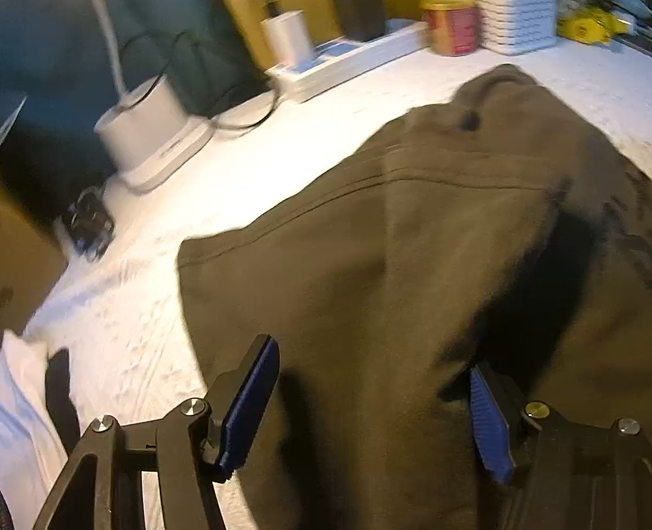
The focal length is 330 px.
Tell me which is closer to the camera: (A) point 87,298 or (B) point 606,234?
(B) point 606,234

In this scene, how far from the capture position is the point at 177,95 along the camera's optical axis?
0.297m

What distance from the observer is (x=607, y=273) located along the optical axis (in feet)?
0.341

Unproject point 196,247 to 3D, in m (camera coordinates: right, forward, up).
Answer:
(-0.076, 0.184, 0.010)

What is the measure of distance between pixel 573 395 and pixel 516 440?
5.3 centimetres

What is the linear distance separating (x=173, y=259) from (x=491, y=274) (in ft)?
0.621

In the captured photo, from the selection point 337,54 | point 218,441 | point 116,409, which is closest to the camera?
point 218,441

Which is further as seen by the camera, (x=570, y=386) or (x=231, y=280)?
(x=231, y=280)

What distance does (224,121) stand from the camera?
305 mm

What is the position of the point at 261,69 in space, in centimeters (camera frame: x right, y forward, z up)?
(-7.4, 30.4, 20.4)

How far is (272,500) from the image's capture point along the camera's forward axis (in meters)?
0.102

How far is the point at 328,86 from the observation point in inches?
11.10

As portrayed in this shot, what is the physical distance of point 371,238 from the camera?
0.151 metres

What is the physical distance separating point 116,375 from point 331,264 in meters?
0.149

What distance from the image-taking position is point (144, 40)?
0.232 m

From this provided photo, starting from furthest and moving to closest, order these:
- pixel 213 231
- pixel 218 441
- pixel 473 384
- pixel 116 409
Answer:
pixel 213 231, pixel 116 409, pixel 473 384, pixel 218 441

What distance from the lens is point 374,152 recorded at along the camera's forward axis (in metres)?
0.184

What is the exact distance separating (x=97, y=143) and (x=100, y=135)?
4.3cm

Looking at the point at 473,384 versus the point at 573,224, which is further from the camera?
the point at 573,224

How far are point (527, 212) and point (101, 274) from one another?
275mm

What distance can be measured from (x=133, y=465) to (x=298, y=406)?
69mm

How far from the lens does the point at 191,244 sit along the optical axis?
0.612 feet

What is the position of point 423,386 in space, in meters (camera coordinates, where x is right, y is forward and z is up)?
(0.031, 0.102, -0.040)
